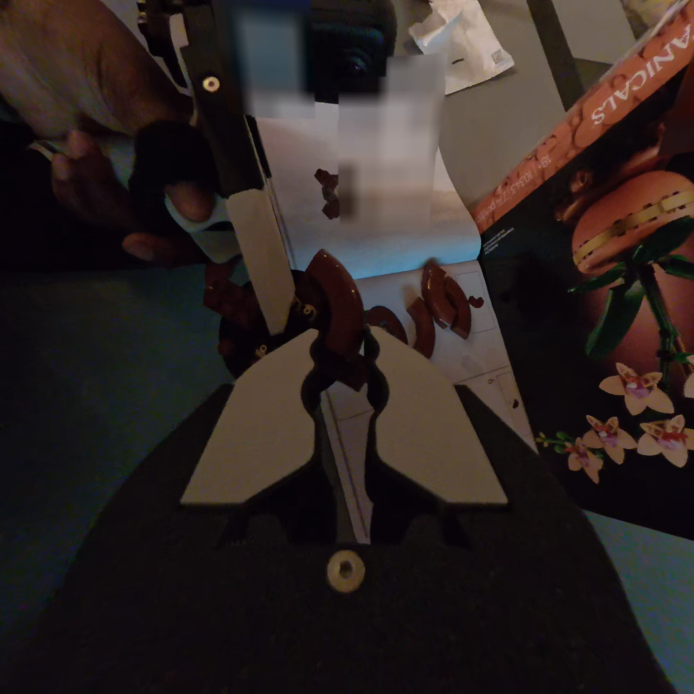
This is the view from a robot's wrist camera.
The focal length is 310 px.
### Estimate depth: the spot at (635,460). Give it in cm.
It's roughly 19.3 cm from the lens.

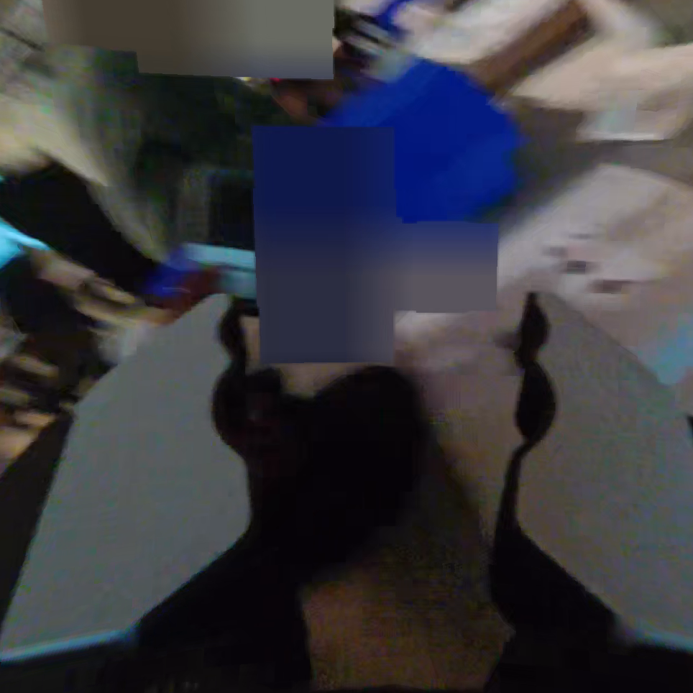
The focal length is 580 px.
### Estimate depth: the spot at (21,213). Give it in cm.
It's roughly 101.7 cm from the lens.

